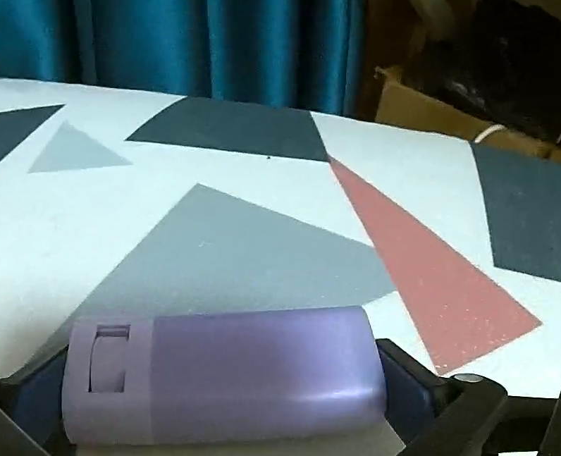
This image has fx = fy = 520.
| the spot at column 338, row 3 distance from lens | 46.6 centimeters |
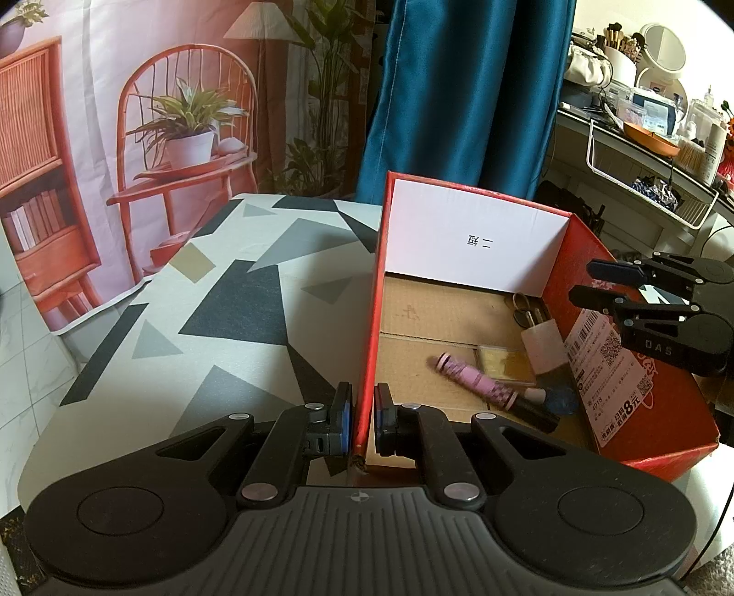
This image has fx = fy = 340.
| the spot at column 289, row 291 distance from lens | 37.7 centimeters |
